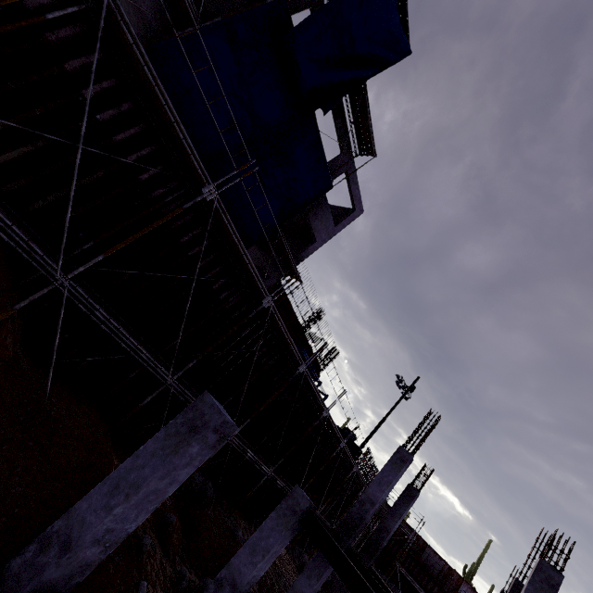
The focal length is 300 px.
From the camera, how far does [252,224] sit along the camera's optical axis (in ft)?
46.6

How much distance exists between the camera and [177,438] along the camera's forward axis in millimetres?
4570

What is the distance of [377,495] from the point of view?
11.6m

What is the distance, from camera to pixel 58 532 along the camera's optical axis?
4078 mm

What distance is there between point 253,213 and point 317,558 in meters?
14.2

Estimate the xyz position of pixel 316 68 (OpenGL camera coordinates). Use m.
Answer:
(0.87, 10.01, -12.99)

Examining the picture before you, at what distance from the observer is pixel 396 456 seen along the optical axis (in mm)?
12430

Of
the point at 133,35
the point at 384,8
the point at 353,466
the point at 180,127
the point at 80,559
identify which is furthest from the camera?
the point at 353,466

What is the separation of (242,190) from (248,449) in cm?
1118

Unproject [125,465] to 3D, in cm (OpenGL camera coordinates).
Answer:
(-260, -257, -451)

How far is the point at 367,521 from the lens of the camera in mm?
11492

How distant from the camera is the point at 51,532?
4.11m

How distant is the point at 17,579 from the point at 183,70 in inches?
525

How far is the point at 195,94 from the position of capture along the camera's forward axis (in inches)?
428

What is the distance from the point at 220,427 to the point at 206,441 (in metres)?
0.29

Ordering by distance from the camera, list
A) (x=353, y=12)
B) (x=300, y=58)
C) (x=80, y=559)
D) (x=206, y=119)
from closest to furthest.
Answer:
(x=80, y=559)
(x=206, y=119)
(x=300, y=58)
(x=353, y=12)

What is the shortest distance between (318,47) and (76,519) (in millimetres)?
16863

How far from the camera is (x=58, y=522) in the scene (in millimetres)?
4188

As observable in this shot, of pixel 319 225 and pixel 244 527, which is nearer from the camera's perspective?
pixel 244 527

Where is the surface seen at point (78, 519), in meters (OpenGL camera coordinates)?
(-3.04, -3.10, -4.12)

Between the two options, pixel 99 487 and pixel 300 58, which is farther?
pixel 300 58

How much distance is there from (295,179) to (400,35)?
9600 mm

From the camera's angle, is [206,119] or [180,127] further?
[206,119]
